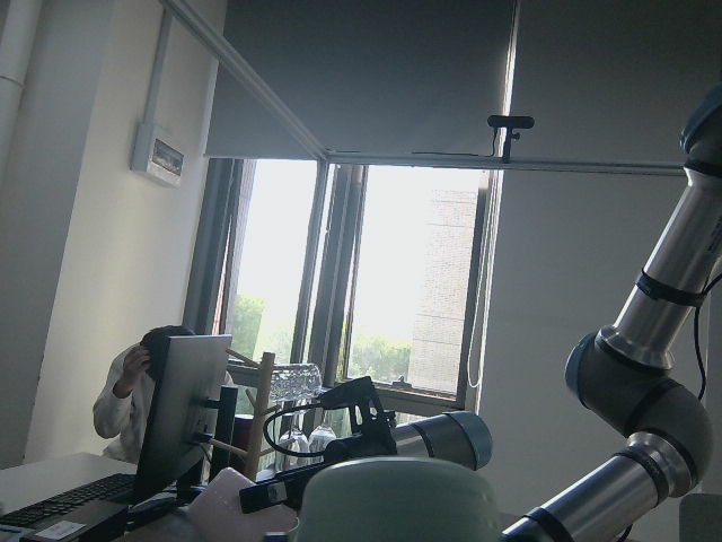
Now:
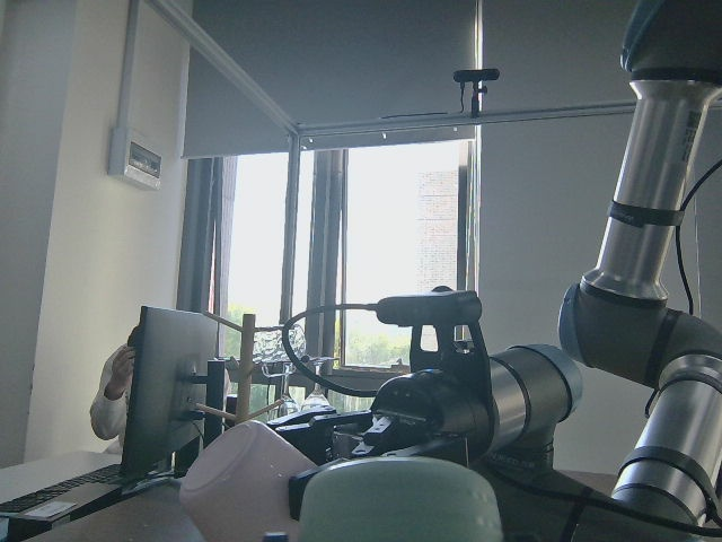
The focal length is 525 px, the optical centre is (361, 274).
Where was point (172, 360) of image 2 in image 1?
[188, 387]
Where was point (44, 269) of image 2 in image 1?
[61, 262]
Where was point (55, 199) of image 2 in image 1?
[77, 193]
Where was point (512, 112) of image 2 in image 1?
[543, 161]
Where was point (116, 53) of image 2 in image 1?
[149, 50]
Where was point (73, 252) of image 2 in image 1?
[90, 246]
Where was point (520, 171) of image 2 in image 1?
[540, 203]
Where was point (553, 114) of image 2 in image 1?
[584, 168]
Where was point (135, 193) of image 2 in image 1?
[155, 190]
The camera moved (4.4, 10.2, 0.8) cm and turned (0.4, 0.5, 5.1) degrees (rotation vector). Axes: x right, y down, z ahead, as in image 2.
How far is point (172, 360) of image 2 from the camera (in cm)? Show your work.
In image 1: (188, 387)
Lens distortion: small
Without the rotation = (188, 387) rotated by (-0.4, -0.5, -5.1) degrees = (194, 406)
Parallax in y = 406 - 360 = 46 px
Pixels from centre = 406 - 274 = 132 px
Depth = (focal length * move down - pixels from centre * move ahead) / parallax = (525 * 10.2 - 132 * 0.8) / 46 = (5355 - 105.6) / 46 = 5249.4 / 46 = 114.1 cm
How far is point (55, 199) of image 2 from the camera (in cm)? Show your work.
In image 1: (77, 193)
Lens distortion: small
Without the rotation = (77, 193) rotated by (-0.4, -0.5, -5.1) degrees = (65, 222)
Parallax in y = 222 - 199 = 23 px
Pixels from centre = 222 - 274 = -52 px
Depth = (focal length * move down - pixels from centre * move ahead) / parallax = (525 * 10.2 - (-52) * 0.8) / 23 = (5355 - (-41.6)) / 23 = 5396.6 / 23 = 234.6 cm
